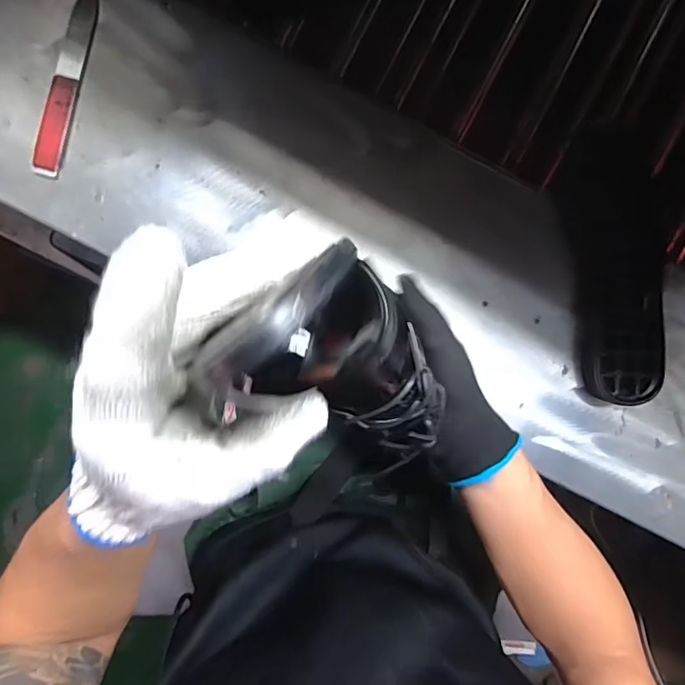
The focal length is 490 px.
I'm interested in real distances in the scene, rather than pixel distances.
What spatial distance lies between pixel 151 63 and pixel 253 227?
0.170 meters

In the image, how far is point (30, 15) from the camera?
44.5 centimetres

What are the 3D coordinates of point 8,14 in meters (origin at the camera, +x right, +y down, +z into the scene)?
(-0.295, -0.293, 0.448)

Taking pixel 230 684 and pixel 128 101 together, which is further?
pixel 128 101

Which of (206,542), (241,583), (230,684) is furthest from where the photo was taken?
(206,542)

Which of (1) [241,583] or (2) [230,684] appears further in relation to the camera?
(1) [241,583]

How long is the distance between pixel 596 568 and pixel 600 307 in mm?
224

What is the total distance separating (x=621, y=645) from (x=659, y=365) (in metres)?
0.231

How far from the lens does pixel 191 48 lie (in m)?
0.439

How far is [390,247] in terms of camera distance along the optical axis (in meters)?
0.442

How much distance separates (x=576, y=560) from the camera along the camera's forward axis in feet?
1.252

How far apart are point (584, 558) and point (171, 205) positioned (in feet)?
1.517

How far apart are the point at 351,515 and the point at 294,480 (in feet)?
0.243

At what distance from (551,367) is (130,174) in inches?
16.75

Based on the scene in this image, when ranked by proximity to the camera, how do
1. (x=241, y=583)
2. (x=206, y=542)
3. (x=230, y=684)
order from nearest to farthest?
(x=230, y=684), (x=241, y=583), (x=206, y=542)

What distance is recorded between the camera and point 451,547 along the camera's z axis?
49.4cm

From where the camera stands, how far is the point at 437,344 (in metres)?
0.357

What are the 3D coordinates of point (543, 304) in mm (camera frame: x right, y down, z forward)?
(190, -37, 443)

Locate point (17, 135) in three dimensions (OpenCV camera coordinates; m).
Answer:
(-0.286, -0.185, 0.448)

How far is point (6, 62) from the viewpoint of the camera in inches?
17.71

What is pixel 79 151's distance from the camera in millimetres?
449

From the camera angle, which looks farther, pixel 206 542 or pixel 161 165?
pixel 206 542

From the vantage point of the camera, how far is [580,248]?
1.430 feet
